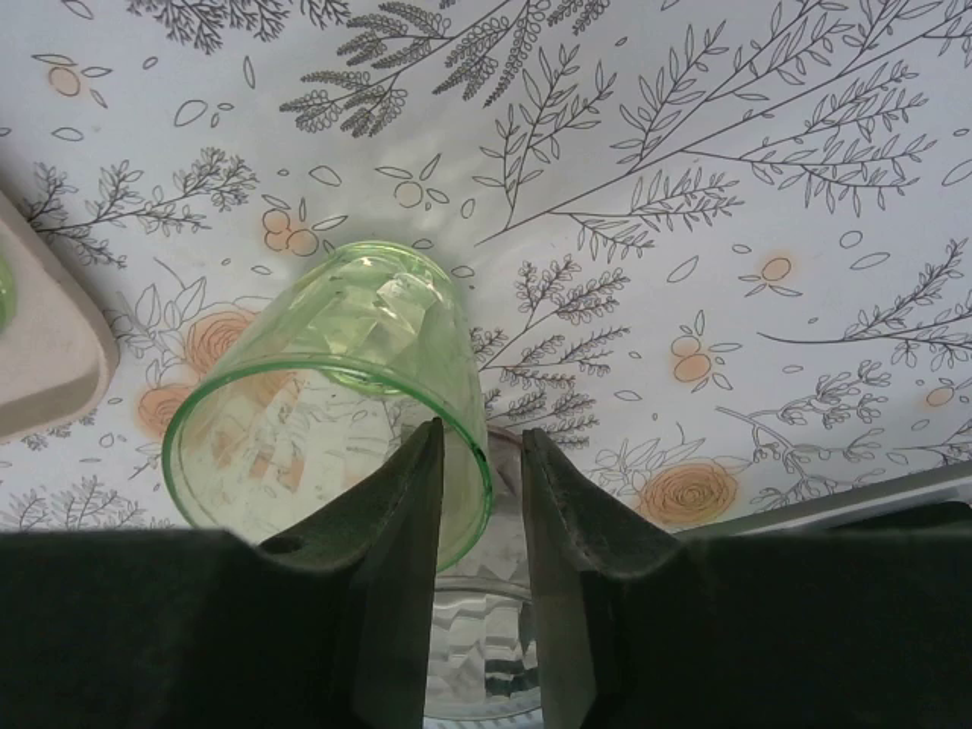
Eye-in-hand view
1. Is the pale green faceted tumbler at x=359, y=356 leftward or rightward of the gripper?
left
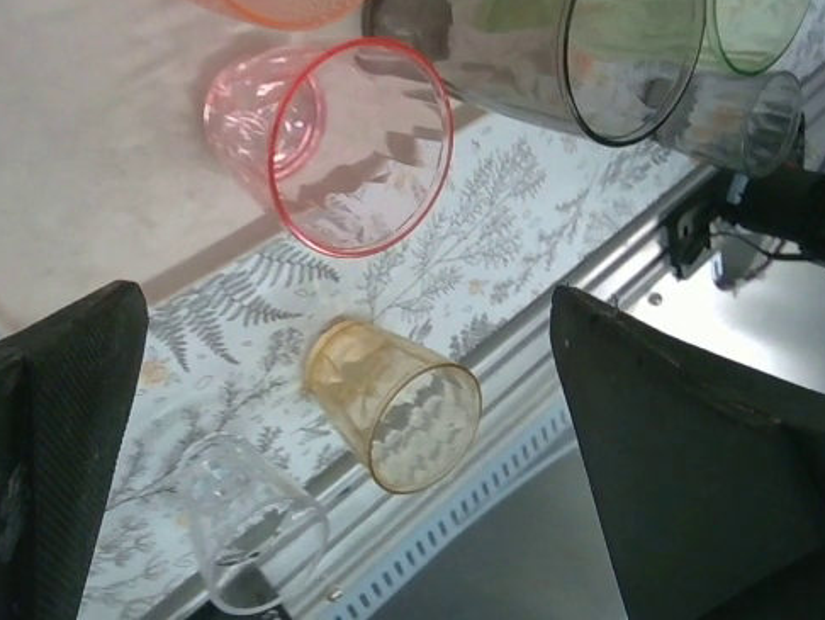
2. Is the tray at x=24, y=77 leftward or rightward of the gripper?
left
